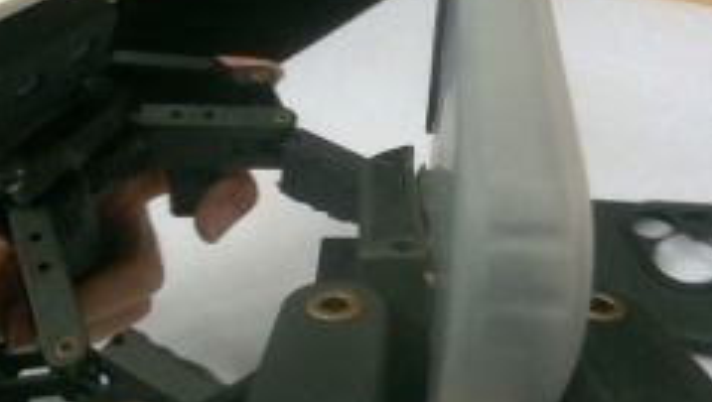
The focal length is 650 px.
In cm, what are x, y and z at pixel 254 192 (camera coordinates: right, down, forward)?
(-3.4, -0.3, 21.8)

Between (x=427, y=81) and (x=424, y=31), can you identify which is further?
(x=424, y=31)

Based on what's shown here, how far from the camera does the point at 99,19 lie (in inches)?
7.46

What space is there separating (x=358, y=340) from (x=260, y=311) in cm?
29.5

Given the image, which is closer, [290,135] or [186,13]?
[290,135]

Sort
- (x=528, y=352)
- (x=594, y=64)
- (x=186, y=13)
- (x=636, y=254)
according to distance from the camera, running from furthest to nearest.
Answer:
1. (x=186, y=13)
2. (x=594, y=64)
3. (x=636, y=254)
4. (x=528, y=352)

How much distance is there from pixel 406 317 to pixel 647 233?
0.810 feet

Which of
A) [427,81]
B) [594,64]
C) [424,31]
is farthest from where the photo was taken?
[424,31]

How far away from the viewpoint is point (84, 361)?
151 millimetres

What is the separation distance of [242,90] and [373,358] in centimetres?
16.3

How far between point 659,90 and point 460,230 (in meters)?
0.37

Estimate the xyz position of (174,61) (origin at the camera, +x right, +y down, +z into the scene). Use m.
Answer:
(-0.061, -0.047, 0.215)

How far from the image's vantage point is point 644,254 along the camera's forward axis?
28.4 centimetres

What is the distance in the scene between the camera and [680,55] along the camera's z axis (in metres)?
0.40

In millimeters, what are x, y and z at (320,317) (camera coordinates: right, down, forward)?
(-4, 13, 75)

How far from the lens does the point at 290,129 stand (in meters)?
0.20

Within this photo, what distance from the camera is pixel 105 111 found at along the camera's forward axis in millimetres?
198

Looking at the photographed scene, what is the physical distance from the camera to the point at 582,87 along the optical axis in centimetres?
40.9

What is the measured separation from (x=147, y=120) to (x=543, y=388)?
16.3cm

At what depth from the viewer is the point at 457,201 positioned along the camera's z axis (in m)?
0.07

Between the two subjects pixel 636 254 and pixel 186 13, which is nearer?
pixel 636 254

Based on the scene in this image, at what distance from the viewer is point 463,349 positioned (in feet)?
0.22

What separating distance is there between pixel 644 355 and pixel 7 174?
16.5 centimetres
